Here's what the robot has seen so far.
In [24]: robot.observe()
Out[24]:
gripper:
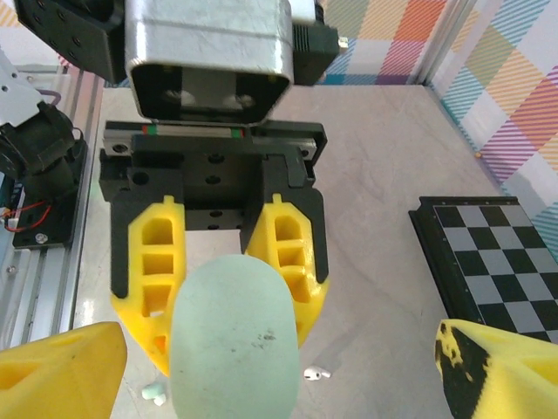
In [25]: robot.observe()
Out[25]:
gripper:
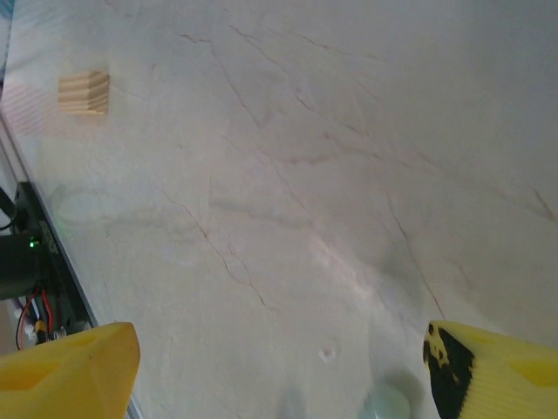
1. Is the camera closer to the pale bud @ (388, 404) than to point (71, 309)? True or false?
True.
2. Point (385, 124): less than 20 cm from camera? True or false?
True.
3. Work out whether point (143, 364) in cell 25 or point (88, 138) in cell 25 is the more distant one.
point (88, 138) in cell 25
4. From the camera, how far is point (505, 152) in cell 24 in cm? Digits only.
65.4
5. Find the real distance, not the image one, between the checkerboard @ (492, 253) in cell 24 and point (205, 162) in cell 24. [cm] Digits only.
50.4
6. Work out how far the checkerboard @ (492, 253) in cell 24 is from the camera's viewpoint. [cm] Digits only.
49.7
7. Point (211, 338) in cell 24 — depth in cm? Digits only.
10.6
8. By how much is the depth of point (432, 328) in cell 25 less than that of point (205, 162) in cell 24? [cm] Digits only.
5.3
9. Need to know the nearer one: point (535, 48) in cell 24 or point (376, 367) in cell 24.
point (376, 367) in cell 24
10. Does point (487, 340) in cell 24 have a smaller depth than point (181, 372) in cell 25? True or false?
True.
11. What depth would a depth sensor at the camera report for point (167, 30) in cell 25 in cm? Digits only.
20.5
